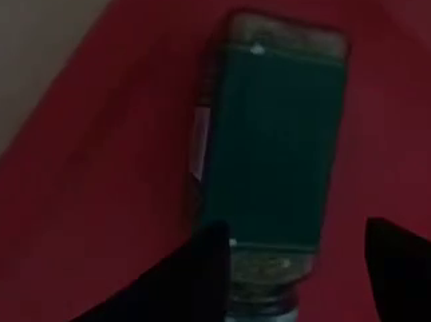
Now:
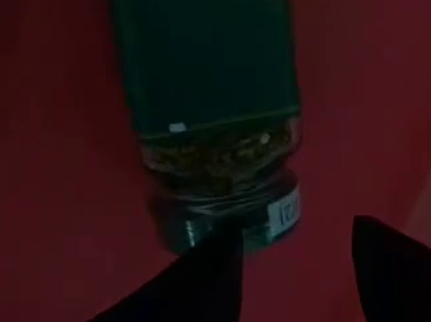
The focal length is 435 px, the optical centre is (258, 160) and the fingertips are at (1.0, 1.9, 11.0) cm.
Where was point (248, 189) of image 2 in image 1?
[264, 299]
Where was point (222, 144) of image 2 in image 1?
[255, 260]
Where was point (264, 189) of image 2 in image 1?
[275, 302]
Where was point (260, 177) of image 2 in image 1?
[275, 292]
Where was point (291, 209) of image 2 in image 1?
out of view
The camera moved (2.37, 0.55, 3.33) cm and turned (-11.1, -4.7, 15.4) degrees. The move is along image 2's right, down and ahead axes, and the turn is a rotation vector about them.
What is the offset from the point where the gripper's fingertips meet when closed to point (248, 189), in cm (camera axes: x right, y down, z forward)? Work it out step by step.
Same point in image 1: (264, 299)
Lens distortion: small
Without the rotation = (264, 299) rotated by (11.1, 4.7, -15.4) degrees = (323, 201)
Shift in x = 323 - 248 = 75 px
Pixels from centre = 323 - 258 = 65 px
Depth = (focal length * move right - pixels from centre * move ahead) / shift = (435 * 2.37 - 65 * 3.33) / 75 = (1030.95 - 216.45) / 75 = 814.5 / 75 = 10.9 cm
Right of the camera = (x - centre x) * depth / focal length = (248 - 258) * 10.9 / 435 = -0.3 cm
Down from the camera = (y - centre y) * depth / focal length = (189 - 160) * 10.9 / 435 = 0.7 cm
From the fingertips = (right, down, depth) - fingertips = (-0.3, 0.7, 10.9) - (1.0, 1.9, 11.0) = (-1.3, -1.2, -0.1) cm
Would the fingertips close on that exact spot? maybe
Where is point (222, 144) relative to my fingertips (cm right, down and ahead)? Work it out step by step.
Same point in image 1: (255, 260)
Lens distortion: small
Without the rotation = (255, 260) rotated by (11.1, 4.7, -15.4) degrees = (305, 168)
Shift in x = 305 - 222 = 83 px
Pixels from centre = 305 - 258 = 47 px
Depth = (focal length * move right - pixels from centre * move ahead) / shift = (435 * 2.37 - 47 * 3.33) / 83 = (1030.95 - 156.51) / 83 = 874.44 / 83 = 10.5 cm
Right of the camera = (x - centre x) * depth / focal length = (222 - 258) * 10.5 / 435 = -0.9 cm
Down from the camera = (y - centre y) * depth / focal length = (144 - 160) * 10.5 / 435 = -0.4 cm
From the fingertips = (right, down, depth) - fingertips = (-0.9, -0.4, 10.5) - (1.0, 1.9, 11.0) = (-1.9, -2.3, -0.5) cm
Would the fingertips close on that exact spot? no
